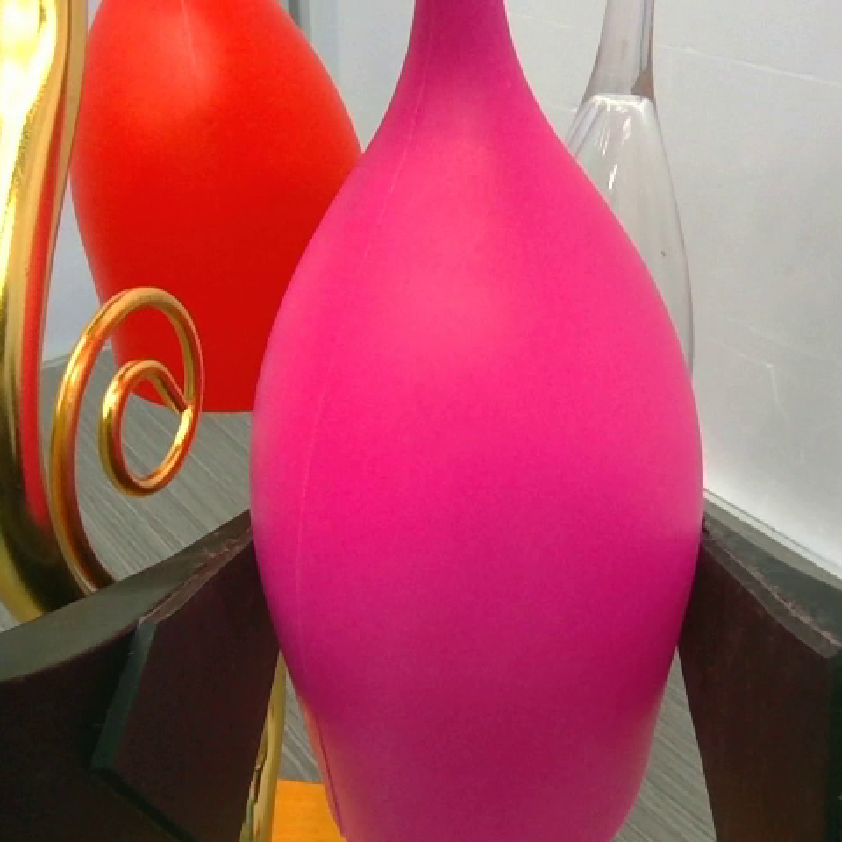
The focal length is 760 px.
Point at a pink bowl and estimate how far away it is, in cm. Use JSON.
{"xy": [476, 492], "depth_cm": 9.0}
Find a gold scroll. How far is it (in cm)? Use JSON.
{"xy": [2, 351], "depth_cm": 8.3}
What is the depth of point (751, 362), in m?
0.441
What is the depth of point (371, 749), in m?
0.103
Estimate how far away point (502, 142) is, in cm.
8.8
